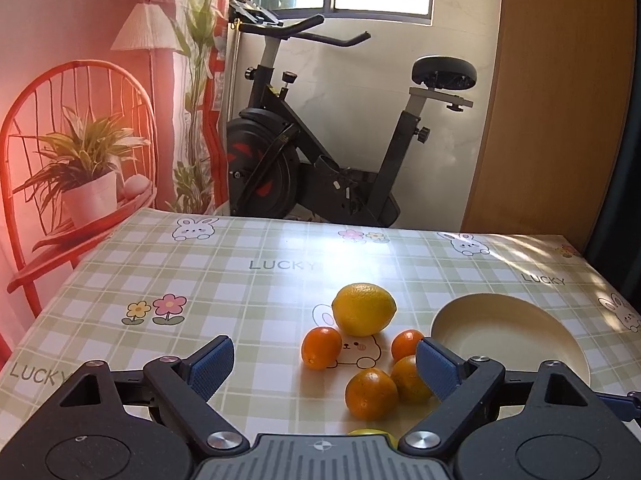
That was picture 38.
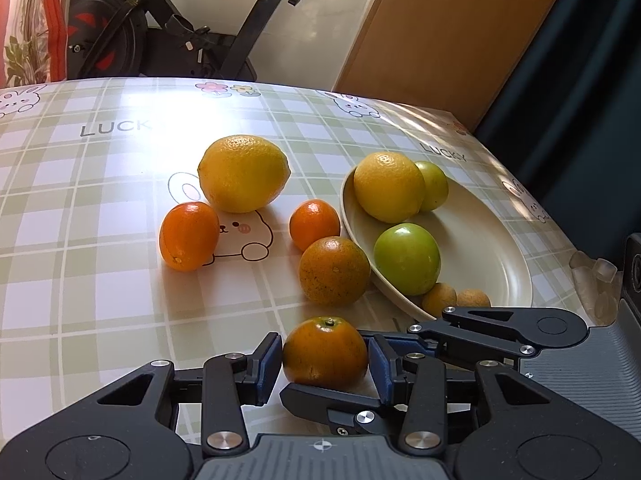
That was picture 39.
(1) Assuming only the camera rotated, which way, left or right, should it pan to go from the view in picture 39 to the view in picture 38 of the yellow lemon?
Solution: left
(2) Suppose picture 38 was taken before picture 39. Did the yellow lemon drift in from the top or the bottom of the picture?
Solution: the bottom
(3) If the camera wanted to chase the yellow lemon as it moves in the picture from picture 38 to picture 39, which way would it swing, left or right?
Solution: left
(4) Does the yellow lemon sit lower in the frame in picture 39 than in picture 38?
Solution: no
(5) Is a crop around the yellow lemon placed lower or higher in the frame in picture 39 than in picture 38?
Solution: higher
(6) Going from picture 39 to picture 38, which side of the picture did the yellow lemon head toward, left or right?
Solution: right
